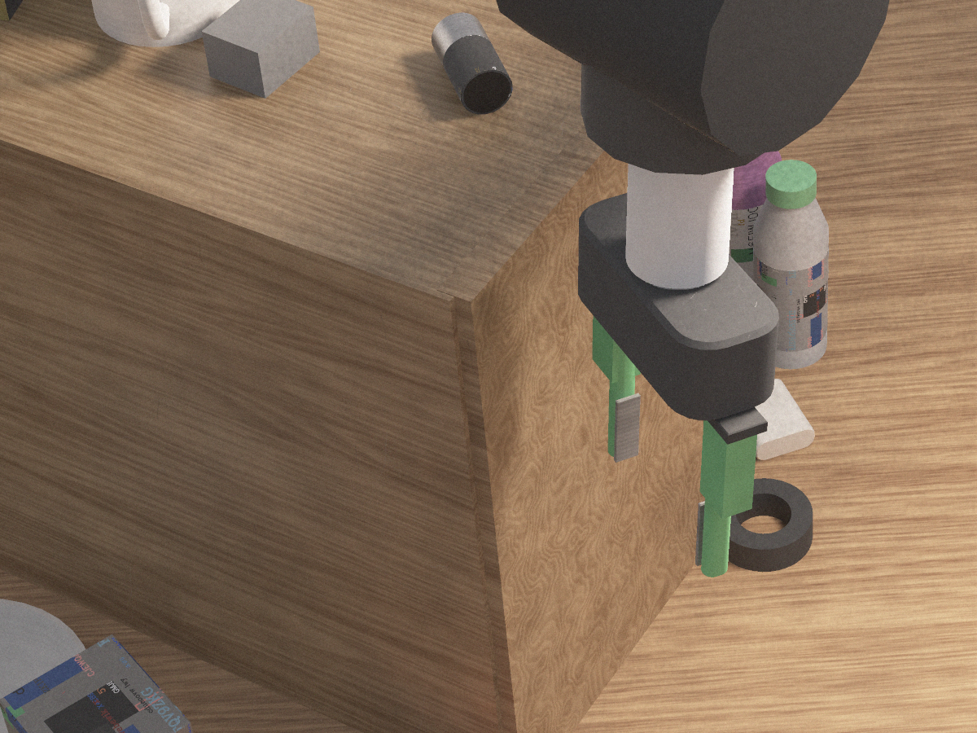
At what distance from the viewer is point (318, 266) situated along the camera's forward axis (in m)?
1.217

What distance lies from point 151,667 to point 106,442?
16.1cm

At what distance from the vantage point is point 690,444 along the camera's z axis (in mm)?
1470

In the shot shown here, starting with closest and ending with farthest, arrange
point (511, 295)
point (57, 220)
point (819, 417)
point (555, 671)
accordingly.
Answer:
point (511, 295) → point (57, 220) → point (555, 671) → point (819, 417)

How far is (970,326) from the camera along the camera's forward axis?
1.665m

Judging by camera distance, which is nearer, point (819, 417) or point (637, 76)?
point (637, 76)

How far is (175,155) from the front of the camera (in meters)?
1.272

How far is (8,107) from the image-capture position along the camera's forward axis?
1.310m

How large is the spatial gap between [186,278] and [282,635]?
0.831ft

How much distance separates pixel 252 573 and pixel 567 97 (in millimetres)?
323

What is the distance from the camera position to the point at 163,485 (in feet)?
4.638

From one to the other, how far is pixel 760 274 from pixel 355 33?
0.377m

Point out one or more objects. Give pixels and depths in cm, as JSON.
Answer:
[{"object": "block", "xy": [260, 44], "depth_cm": 128.6}]

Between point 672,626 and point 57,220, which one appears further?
point 672,626

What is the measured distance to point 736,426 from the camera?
3.657 feet

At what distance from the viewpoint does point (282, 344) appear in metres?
1.273

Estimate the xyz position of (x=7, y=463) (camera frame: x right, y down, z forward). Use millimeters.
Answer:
(-269, 54, 1489)

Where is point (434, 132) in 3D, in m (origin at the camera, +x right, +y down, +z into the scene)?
(-0.026, -0.112, 1.270)
